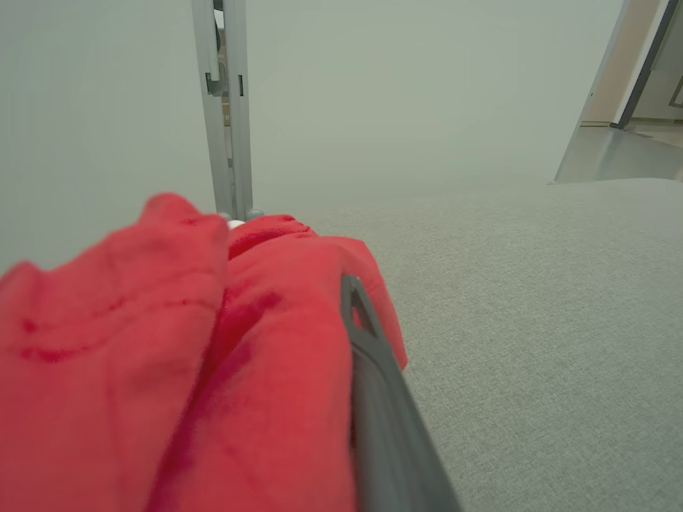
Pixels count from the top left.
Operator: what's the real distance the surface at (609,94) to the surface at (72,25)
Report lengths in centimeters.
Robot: 398.8 cm.
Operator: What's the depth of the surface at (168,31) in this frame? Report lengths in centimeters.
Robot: 53.6 cm.
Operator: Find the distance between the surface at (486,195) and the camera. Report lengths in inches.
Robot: 22.5 in.
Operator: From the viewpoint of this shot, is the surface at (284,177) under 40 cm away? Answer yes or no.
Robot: No.
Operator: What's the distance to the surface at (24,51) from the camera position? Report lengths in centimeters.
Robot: 46.9 cm.
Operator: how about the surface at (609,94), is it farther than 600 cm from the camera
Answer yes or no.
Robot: No.
